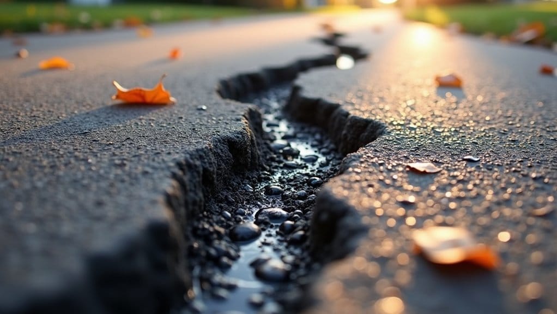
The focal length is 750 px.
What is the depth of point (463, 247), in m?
0.34
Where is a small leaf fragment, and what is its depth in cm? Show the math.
Location: (452, 246)
Edge pixels: (412, 236), (498, 259)
Span in the image = sqrt((498 - 412)**2 + (259 - 236)**2) = 89 px
Physical span ~ 4.0 cm
Distance = focal length * physical span / span in the image = 750 * 4.0 / 89 = 33.7 cm
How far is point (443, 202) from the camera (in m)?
0.39
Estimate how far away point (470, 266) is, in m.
0.33
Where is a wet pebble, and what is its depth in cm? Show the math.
Location: (272, 270)
Edge pixels: (255, 270), (288, 270)
Span in the image = 288 - 255 = 33 px
Physical span ~ 1.7 cm
Distance = focal length * physical span / span in the image = 750 * 1.7 / 33 = 38.6 cm
